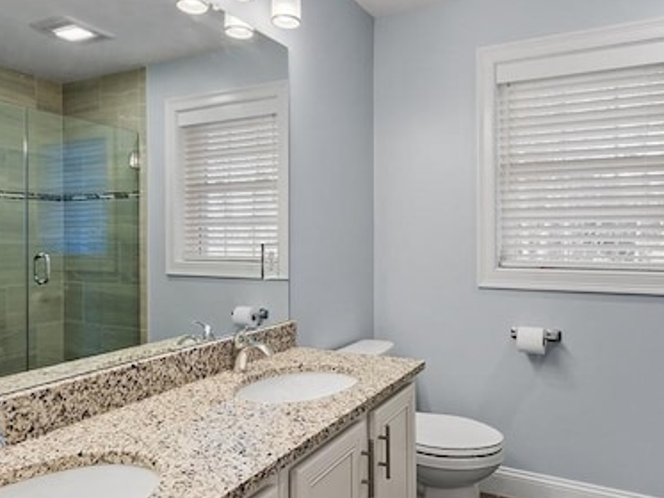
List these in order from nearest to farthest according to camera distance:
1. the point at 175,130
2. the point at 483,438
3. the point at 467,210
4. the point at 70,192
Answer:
the point at 70,192, the point at 175,130, the point at 483,438, the point at 467,210

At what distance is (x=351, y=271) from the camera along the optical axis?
2610 mm

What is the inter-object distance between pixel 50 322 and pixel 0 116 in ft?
1.67

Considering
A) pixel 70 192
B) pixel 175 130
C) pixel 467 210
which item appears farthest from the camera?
pixel 467 210

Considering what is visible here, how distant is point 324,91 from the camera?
2374 mm

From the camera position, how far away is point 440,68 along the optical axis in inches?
102

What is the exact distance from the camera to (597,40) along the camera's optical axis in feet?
7.19

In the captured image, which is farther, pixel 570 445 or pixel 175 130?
pixel 570 445

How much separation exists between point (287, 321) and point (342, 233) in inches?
22.7

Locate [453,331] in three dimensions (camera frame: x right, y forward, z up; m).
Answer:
(0.62, 2.61, -0.42)

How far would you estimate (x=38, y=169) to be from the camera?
4.42ft

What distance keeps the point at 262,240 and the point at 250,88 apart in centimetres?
58

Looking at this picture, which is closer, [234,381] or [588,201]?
[234,381]

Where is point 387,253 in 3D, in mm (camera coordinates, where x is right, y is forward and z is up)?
(307, 2790, -20)

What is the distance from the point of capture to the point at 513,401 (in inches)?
97.2

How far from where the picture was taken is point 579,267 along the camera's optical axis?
7.50 feet

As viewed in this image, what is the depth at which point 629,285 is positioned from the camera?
2.17 m

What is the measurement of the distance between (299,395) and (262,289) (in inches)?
16.9

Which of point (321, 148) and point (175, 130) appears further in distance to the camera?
point (321, 148)

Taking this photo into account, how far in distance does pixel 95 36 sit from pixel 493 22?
1.82 m

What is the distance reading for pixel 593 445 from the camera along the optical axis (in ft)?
7.51

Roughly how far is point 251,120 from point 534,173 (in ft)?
4.40

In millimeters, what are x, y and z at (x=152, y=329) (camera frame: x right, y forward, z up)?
(-541, 1677, -244)
